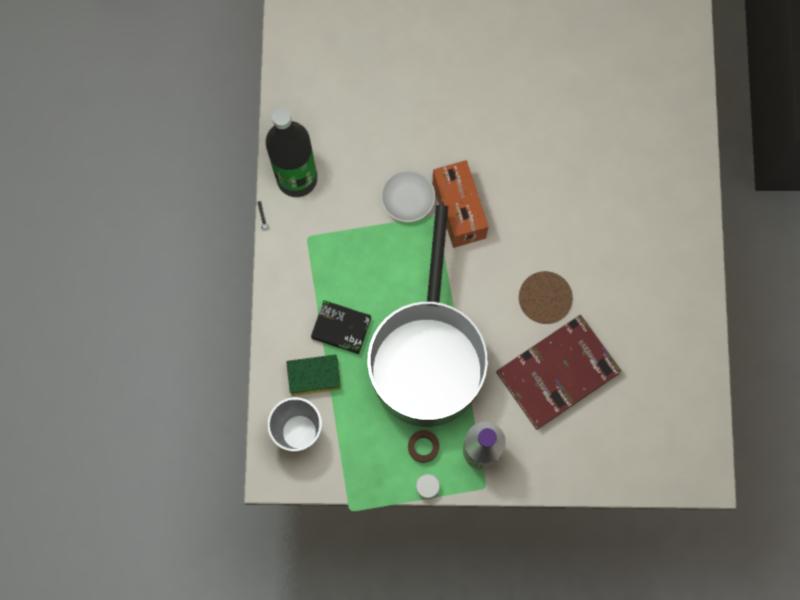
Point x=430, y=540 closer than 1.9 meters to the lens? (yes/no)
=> no
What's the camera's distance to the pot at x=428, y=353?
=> The pot at x=428, y=353 is at a depth of 2.29 meters.
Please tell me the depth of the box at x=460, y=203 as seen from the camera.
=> Seen from the camera, the box at x=460, y=203 lies at a depth of 2.28 meters.
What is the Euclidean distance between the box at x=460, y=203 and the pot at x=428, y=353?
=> A straight line from the box at x=460, y=203 to the pot at x=428, y=353 would be 0.27 meters long.
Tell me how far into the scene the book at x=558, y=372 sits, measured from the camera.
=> From the viewpoint of this photo, the book at x=558, y=372 is 2.26 meters away.
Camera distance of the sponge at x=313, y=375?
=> The distance between the lens and the sponge at x=313, y=375 is 2.25 meters.
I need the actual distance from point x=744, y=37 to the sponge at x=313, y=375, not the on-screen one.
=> The real-world distance between point x=744, y=37 and the sponge at x=313, y=375 is approximately 1.54 meters.
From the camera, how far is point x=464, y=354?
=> Seen from the camera, point x=464, y=354 lies at a depth of 2.29 meters.
